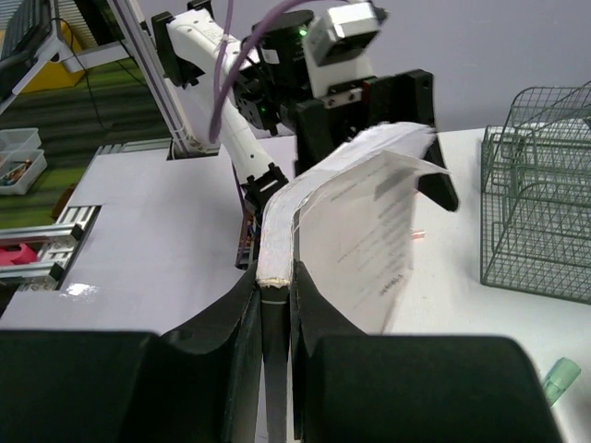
[request] what's the real distance the surface at x=60, y=234 to the booklet at x=351, y=204
Report lengths in cm. Return JSON.
[reply] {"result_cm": 85.4}
[request] Going by depth from the camera, is the surface at x=166, y=307 the nearer one relative to the booklet at x=351, y=204? Return JSON.
[reply] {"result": false}
[request] Depth of the surface at x=339, y=241 from the viewer? Report lengths in cm. Return JSON.
[reply] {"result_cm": 19.3}
[request] If you stretched a string from the surface at x=359, y=150 straight to the surface at x=166, y=307, how long would it be? Report lengths in cm. Return JSON.
[reply] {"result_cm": 60.2}
[request] depth of the surface at x=60, y=234
Report lengths in cm. Return JSON.
[reply] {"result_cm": 82.6}
[request] depth from camera for the surface at x=193, y=33
Report lengths in cm. Return JSON.
[reply] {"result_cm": 48.9}
[request] How far does the camera sit from the surface at x=359, y=150? Report lengths in cm. Return JSON.
[reply] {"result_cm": 19.4}
